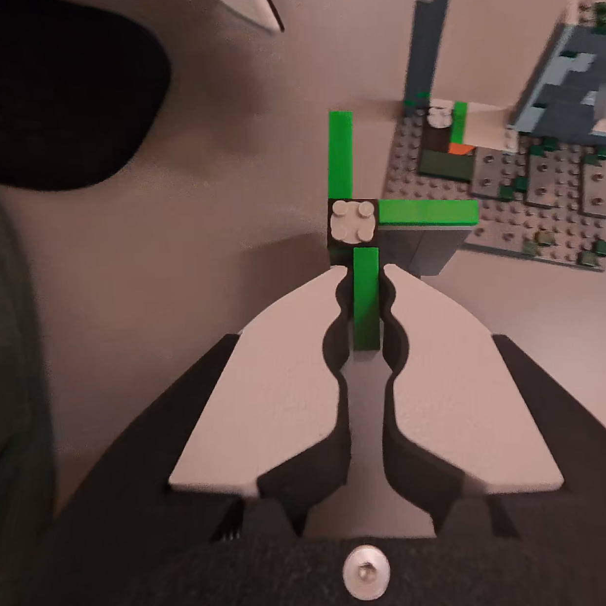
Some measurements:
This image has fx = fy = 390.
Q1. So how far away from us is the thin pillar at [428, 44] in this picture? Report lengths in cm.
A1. 19.3

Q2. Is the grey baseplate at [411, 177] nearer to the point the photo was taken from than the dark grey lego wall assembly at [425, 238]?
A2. no

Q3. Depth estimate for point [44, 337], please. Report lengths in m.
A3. 0.232

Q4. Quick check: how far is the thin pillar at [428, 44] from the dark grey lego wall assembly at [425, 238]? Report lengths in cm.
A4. 12.6

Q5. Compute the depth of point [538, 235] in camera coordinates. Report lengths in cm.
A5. 20.1

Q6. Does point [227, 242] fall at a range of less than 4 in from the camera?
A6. no

